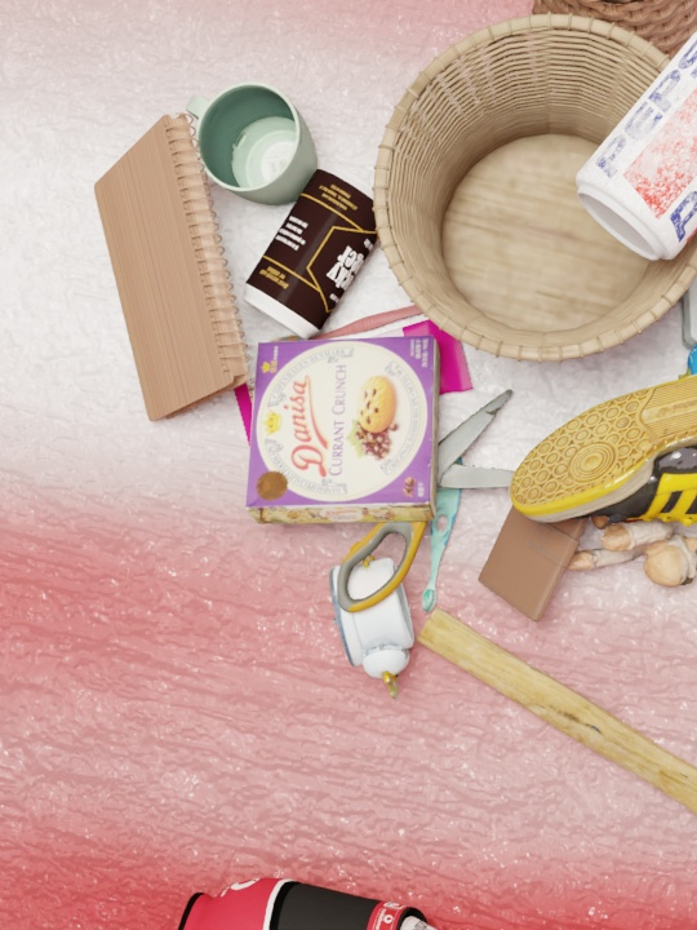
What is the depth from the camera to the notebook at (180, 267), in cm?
95.0
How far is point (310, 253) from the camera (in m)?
0.92
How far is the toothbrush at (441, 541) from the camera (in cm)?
97.5
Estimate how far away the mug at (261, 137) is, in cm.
95.2
